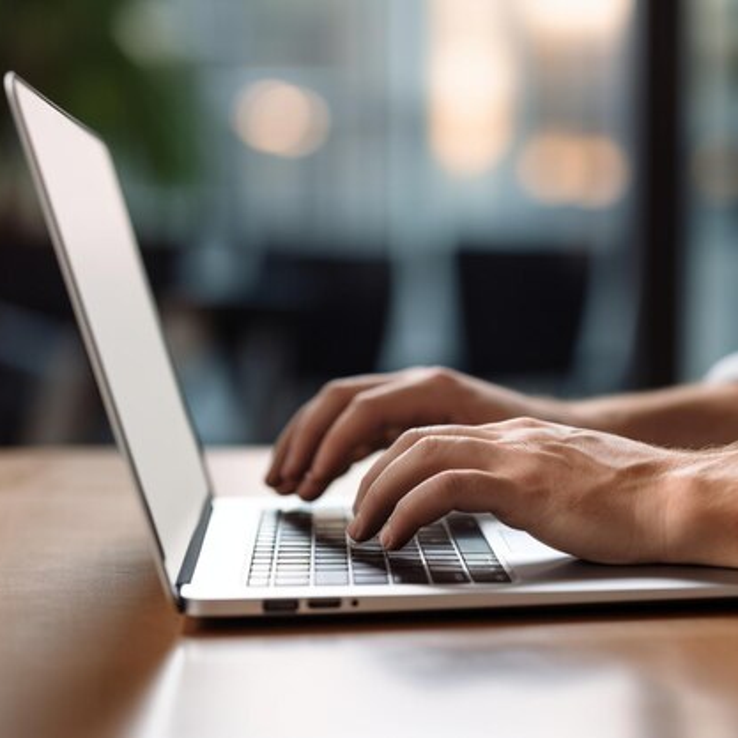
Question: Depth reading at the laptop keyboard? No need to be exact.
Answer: 0.91 metres

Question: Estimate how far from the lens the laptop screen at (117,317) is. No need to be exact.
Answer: 0.95 metres

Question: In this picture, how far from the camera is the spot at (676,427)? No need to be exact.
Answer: 1.25 metres

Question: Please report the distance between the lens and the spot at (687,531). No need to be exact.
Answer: 0.88 metres

